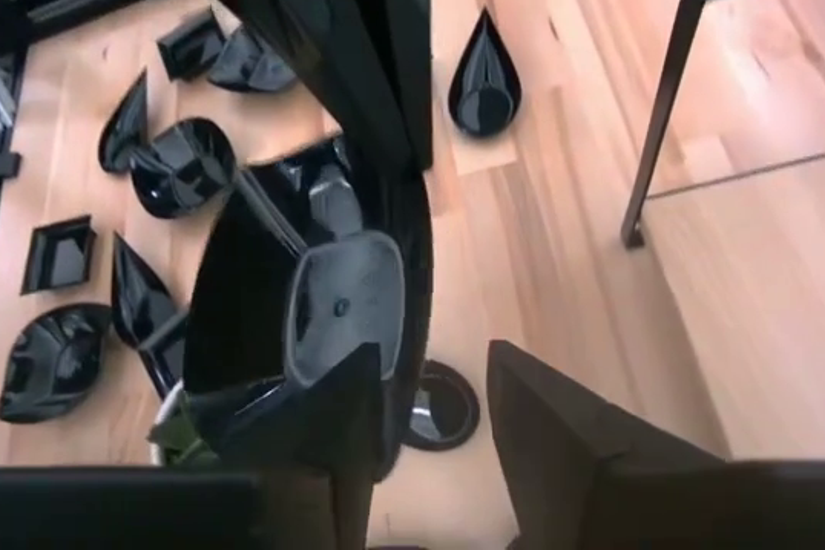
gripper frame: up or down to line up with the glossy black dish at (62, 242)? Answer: down
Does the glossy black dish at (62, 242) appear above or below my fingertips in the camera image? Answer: above
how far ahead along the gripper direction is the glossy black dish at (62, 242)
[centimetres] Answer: 30.1
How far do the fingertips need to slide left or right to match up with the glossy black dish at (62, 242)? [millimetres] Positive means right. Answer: -287
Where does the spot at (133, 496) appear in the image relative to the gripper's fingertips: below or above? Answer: below
